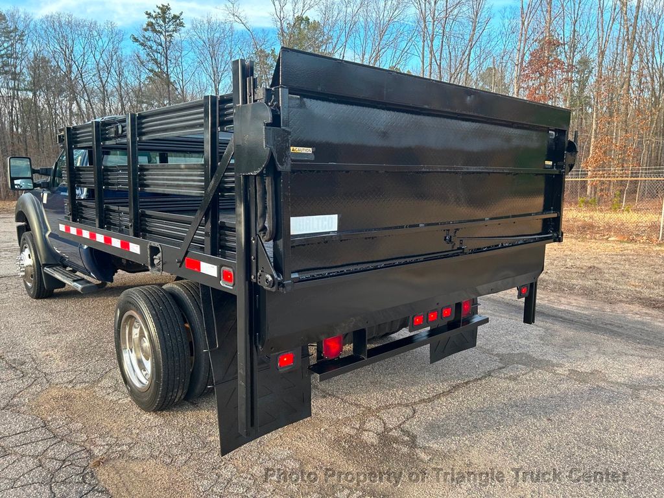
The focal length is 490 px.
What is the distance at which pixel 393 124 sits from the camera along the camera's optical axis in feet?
9.11

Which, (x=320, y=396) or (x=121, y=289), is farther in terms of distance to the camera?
(x=121, y=289)

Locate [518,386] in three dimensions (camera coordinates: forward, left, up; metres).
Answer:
(3.93, -1.50, -1.10)

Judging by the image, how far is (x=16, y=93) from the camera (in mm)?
30312

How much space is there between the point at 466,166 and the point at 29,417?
3.43 metres

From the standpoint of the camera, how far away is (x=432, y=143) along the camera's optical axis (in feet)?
9.81

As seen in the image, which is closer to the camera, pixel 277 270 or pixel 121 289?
pixel 277 270

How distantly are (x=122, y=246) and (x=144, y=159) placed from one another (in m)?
1.88

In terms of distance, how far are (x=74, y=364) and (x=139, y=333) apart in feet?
4.15

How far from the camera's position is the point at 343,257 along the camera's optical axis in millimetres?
2670

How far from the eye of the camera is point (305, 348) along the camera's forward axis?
2787 millimetres

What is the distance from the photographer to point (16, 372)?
13.6ft

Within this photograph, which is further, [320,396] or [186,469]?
[320,396]

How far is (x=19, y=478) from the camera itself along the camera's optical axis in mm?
2711

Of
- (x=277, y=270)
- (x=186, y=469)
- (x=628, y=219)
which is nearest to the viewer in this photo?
(x=277, y=270)

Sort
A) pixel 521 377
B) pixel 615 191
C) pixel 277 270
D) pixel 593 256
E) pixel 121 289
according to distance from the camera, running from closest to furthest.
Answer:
pixel 277 270 → pixel 521 377 → pixel 121 289 → pixel 593 256 → pixel 615 191

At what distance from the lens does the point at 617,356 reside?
464 cm

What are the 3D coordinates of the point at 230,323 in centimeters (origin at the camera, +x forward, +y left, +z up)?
(280, 58, -43)

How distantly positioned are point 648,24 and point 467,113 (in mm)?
31142

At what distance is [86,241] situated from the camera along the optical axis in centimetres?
428

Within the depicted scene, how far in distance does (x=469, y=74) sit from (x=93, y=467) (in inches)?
960

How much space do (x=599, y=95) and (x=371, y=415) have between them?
24.3 metres

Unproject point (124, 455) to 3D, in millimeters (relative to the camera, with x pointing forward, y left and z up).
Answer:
(2939, 1248, -1240)
